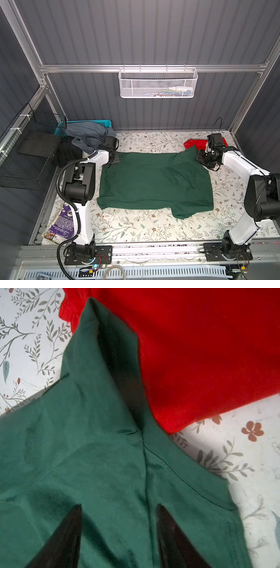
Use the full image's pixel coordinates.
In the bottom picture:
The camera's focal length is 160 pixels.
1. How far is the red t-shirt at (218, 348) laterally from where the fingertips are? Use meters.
right: 0.076
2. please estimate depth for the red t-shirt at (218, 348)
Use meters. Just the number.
0.117
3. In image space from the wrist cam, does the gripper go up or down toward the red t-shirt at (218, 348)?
up
